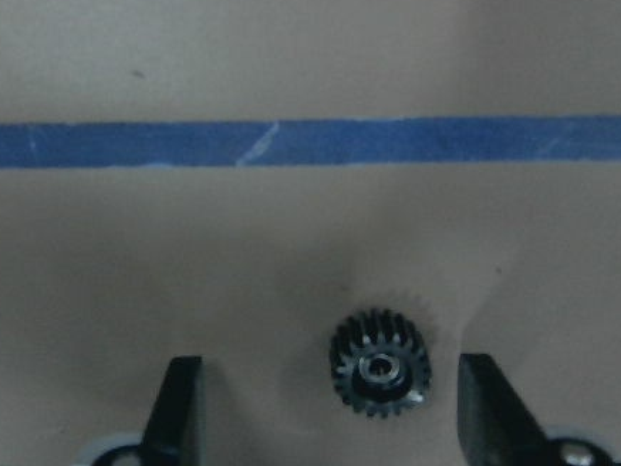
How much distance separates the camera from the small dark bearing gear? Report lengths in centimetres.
14.7 centimetres

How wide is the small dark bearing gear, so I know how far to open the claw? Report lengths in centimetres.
2.2 centimetres

